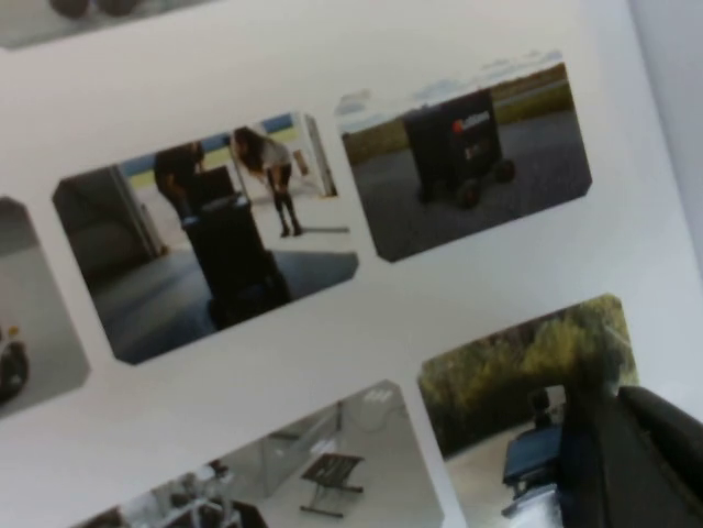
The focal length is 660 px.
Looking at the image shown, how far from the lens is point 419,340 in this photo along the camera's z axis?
104 millimetres

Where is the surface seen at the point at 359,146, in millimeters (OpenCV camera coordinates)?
(2, -19, 101)

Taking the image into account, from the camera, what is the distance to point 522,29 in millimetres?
107

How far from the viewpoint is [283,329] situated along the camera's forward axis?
9.8 cm

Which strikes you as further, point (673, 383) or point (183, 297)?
point (673, 383)

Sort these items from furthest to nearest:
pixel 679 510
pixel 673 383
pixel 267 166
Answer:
pixel 673 383 → pixel 267 166 → pixel 679 510

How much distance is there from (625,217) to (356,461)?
0.202 feet

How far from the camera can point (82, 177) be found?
9.1cm

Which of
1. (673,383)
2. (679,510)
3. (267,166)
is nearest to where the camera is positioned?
(679,510)

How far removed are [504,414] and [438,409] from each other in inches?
0.45

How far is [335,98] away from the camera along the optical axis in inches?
3.92

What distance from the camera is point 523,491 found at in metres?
0.11

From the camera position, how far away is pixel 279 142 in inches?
3.84

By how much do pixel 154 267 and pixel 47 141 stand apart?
22mm

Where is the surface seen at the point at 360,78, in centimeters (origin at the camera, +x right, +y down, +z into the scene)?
(0.2, -2.9, 10.0)

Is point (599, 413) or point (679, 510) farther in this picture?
point (599, 413)

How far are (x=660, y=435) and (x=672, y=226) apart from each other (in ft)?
0.14

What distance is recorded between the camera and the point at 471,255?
106mm

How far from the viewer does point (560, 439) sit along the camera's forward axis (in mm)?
107

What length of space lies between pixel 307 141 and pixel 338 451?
0.152ft

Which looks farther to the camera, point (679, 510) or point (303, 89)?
point (303, 89)

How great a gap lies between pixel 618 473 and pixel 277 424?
0.149 ft

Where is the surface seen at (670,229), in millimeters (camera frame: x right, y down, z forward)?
(57, -8, 118)
